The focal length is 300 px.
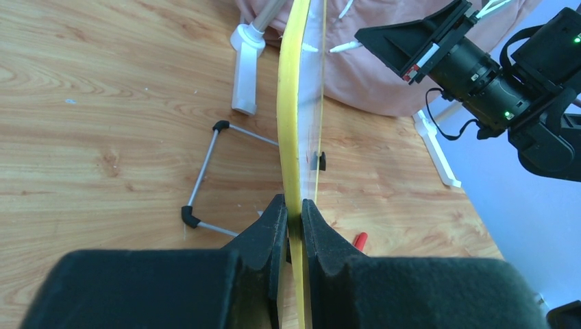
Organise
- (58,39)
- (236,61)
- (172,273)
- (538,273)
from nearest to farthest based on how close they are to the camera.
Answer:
1. (172,273)
2. (58,39)
3. (236,61)
4. (538,273)

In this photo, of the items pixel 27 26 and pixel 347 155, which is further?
pixel 347 155

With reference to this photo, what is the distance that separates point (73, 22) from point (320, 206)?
388 millimetres

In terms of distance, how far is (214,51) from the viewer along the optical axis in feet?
1.565

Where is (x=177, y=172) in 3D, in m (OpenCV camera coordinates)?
(-0.131, 0.005, 0.325)

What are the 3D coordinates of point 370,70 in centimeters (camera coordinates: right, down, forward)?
(13.3, -17.3, 52.7)

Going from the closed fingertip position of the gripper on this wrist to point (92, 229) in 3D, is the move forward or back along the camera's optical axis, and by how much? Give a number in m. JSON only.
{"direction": "forward", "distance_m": 0.102}

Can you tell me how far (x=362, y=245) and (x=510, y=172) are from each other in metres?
0.567

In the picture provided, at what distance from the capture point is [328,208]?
1.421 feet

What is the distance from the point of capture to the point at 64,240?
23.6 cm

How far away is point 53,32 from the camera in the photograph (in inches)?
12.91

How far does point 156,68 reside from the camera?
387 mm

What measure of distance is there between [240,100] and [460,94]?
11.13 inches

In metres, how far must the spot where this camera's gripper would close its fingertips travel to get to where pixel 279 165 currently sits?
0.274

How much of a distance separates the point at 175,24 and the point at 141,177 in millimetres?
283

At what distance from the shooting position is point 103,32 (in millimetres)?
368

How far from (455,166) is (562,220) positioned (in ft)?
0.879

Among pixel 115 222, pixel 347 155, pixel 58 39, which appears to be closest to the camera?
pixel 115 222

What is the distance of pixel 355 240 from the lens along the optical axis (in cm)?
42.7

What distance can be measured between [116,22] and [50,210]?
0.903 ft

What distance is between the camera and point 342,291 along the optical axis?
3.7 centimetres

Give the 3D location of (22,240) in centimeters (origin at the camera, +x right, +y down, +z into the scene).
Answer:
(-20.7, 5.5, 22.2)

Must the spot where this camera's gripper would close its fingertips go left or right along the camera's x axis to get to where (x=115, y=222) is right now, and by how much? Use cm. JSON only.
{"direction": "left", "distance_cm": 16.2}

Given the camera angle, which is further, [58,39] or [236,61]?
[236,61]

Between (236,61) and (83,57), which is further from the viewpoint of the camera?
(236,61)

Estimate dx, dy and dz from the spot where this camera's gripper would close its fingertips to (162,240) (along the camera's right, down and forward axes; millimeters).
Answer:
(-126, 50, 129)

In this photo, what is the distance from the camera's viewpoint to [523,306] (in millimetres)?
32
